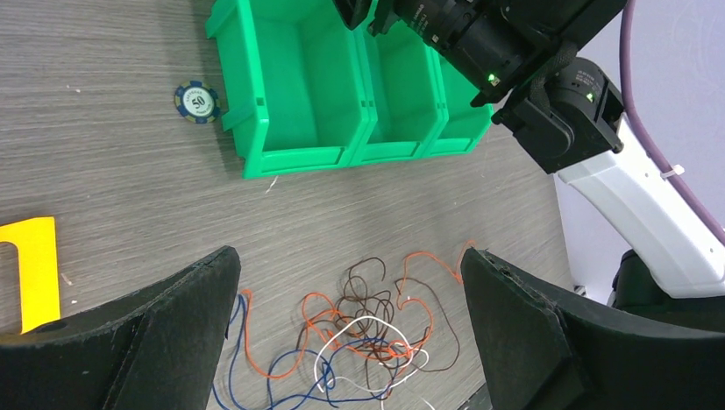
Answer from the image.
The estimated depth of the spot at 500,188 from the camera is 27.0 in.
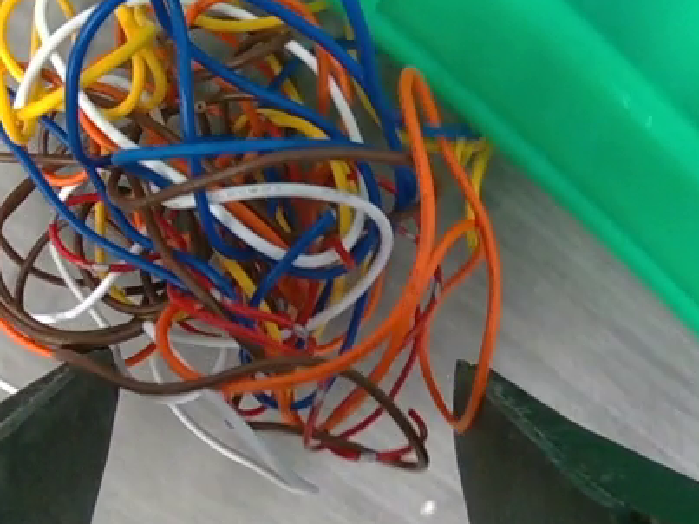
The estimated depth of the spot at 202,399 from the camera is 7.0 in.
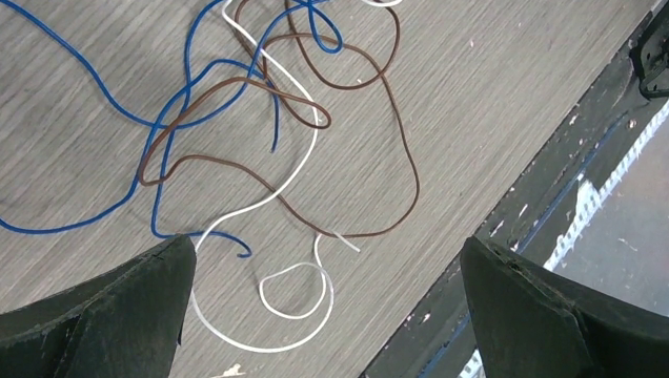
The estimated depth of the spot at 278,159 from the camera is 10.3 in.
